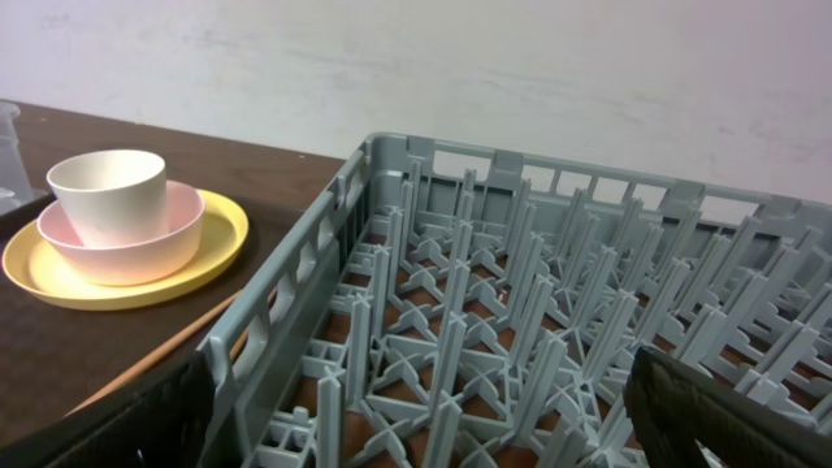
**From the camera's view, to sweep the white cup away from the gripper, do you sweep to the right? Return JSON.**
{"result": "no"}

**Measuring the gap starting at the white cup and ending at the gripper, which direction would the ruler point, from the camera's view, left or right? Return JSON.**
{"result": "right"}

